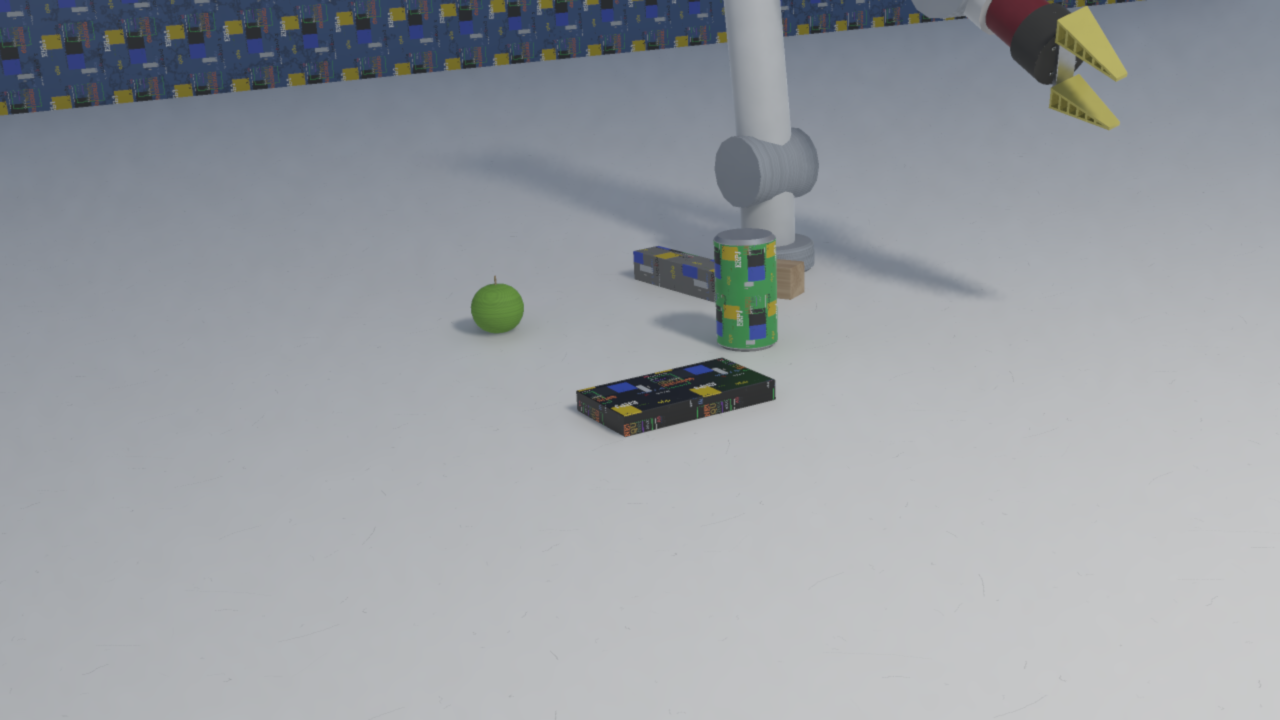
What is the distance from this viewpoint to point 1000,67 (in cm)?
389.9

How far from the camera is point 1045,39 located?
1.450 m

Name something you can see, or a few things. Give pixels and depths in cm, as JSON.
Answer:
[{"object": "box", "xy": [675, 396], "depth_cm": 135.8}, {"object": "can", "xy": [746, 289], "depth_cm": 152.9}]

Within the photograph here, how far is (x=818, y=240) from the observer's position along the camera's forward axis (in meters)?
2.041

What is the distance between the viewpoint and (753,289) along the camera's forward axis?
1530 mm

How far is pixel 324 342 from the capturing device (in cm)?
166.5

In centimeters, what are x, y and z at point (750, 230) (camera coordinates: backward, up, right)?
(-156.0, 13.9, 11.9)

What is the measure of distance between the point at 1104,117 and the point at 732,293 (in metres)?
0.413

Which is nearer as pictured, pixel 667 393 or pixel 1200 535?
pixel 1200 535

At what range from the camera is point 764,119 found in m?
1.819

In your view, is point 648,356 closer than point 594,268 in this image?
Yes

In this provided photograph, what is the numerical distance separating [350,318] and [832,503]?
0.803 m

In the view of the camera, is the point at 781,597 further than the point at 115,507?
No

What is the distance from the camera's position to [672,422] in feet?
4.408

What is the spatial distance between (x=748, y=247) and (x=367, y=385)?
42.0cm

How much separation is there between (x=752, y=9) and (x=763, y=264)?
42.4 cm

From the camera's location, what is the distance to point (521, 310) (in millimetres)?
1655

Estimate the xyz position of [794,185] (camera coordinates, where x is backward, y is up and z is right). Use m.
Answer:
(-1.847, 0.222, 0.196)
